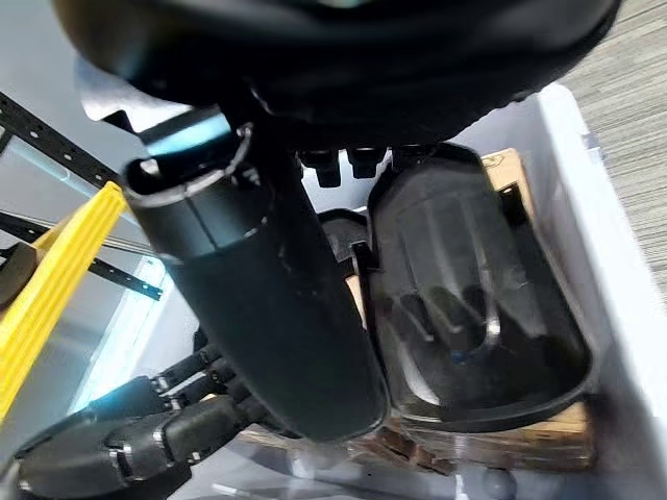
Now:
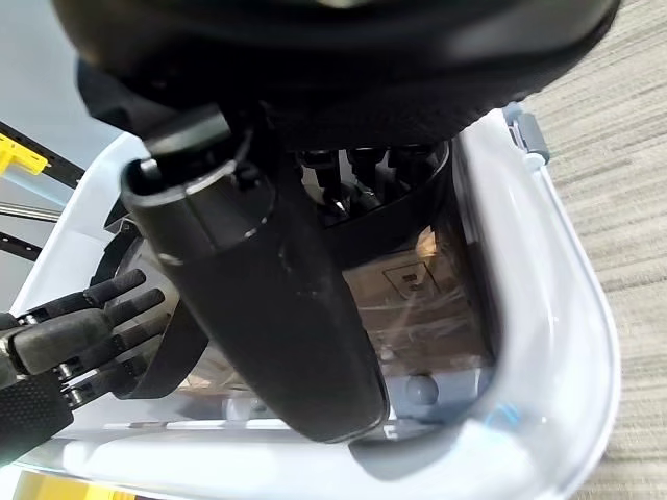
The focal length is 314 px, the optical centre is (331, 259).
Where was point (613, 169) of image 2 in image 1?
out of view
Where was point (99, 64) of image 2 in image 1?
on the gripper
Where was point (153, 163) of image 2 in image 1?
on the gripper
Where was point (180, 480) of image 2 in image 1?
out of view
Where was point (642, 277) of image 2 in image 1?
out of view
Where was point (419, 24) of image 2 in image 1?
on the gripper
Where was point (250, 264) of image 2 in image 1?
on the gripper
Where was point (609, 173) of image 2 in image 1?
out of view
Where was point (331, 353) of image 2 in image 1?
on the gripper
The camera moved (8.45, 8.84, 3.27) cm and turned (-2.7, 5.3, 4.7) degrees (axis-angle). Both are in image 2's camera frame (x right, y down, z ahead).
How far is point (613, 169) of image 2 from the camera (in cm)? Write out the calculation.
In image 1: out of view, so can't triangulate
Estimated depth: about 53.3 cm
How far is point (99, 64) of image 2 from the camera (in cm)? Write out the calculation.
In image 1: it moves with the camera, so can't triangulate
Estimated depth: about 4.6 cm
